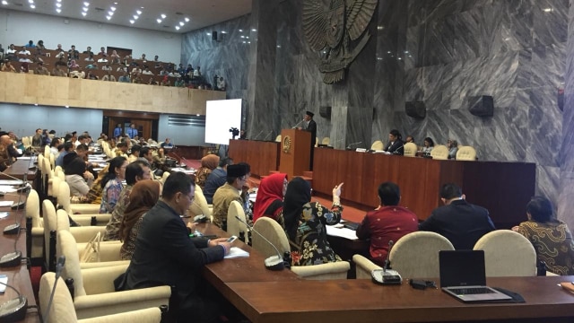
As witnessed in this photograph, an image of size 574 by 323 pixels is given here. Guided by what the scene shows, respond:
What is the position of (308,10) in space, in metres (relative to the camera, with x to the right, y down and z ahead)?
(0.59, -4.05, 13.07)

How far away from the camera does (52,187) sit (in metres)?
5.31

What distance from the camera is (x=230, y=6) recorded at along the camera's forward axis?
1775cm

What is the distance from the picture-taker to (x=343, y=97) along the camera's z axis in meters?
11.7

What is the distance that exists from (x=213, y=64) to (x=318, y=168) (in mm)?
12740

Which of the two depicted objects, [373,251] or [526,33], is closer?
[373,251]

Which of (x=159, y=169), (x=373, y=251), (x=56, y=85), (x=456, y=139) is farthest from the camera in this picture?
(x=56, y=85)

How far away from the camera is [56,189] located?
4.78 metres

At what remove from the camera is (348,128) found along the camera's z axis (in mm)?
11430

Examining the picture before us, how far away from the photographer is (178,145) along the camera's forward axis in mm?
21172

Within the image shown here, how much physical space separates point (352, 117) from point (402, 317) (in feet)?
31.5

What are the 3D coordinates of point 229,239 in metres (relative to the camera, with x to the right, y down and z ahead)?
(-0.38, 0.51, 3.18)

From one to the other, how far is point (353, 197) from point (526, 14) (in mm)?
4439

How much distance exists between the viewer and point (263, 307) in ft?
6.47

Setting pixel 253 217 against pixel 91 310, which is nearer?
pixel 91 310

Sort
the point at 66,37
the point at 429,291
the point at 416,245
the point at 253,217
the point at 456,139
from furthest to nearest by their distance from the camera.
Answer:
the point at 66,37, the point at 456,139, the point at 253,217, the point at 416,245, the point at 429,291

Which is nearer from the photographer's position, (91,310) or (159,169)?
(91,310)

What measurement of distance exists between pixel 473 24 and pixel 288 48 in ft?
24.1

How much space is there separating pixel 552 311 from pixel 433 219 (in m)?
1.51

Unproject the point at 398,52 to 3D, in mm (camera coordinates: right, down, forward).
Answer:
(2739, -2673, 11953)

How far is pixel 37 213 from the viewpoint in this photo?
12.6 feet

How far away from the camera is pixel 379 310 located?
2027 mm

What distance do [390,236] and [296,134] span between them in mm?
6626
